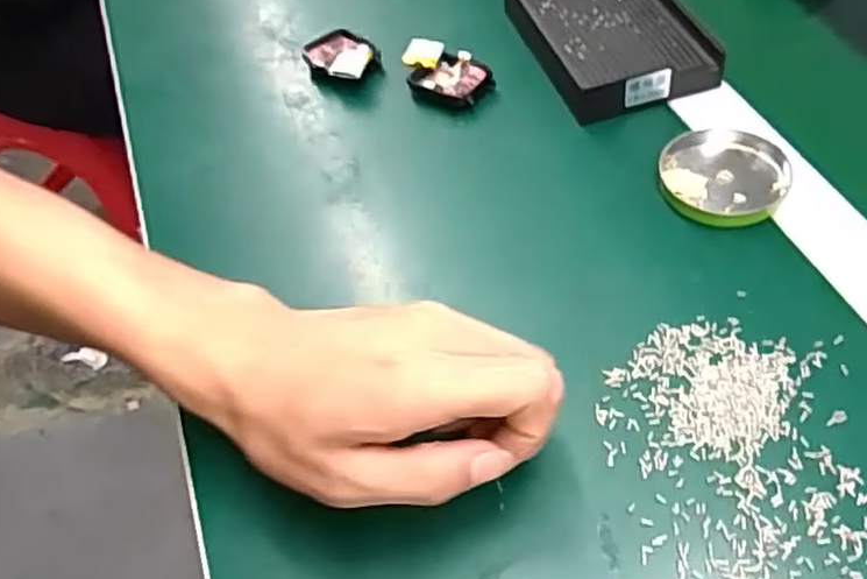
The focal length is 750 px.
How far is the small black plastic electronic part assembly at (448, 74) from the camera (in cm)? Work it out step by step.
Endpoints: (402, 56), (494, 86)
True span: about 5.8 cm
Span in pixels = sqrt((494 - 402)^2 + (86 - 56)^2) = 97 px
Distance = focal length * true span / span in pixels = 750 * 5.8 / 97 = 44.8 cm
